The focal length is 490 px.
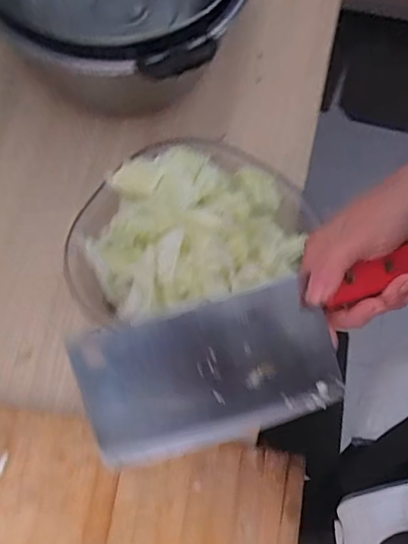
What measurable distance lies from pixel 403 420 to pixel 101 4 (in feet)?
1.75

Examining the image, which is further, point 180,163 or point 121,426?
point 180,163

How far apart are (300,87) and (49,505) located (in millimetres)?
560

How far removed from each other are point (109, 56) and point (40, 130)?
0.15 metres

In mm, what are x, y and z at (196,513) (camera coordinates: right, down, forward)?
(-7, 217, 406)

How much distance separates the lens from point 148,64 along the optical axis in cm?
53.1

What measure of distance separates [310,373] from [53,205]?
0.39m

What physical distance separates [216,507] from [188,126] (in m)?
0.45

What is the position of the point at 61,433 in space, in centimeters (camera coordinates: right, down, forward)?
(-13.3, 15.0, 43.3)

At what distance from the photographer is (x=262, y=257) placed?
466 millimetres

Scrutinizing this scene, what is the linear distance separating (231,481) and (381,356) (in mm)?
172

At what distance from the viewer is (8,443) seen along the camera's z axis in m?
0.43

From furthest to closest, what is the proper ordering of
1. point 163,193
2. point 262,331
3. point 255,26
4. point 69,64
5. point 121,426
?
point 255,26, point 69,64, point 163,193, point 262,331, point 121,426

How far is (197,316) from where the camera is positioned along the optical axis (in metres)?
0.32

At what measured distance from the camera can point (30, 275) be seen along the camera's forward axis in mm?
541

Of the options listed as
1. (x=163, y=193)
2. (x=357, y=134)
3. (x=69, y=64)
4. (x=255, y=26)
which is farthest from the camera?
(x=357, y=134)

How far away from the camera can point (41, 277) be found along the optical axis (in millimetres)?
541

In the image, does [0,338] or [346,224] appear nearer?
[346,224]

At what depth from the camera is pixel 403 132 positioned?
68.29 inches

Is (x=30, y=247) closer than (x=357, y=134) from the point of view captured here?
Yes

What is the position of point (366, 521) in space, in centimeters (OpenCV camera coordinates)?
(12.2, 18.5, 33.4)

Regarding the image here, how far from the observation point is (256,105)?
0.68 metres

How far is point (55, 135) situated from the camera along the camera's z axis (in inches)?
25.12
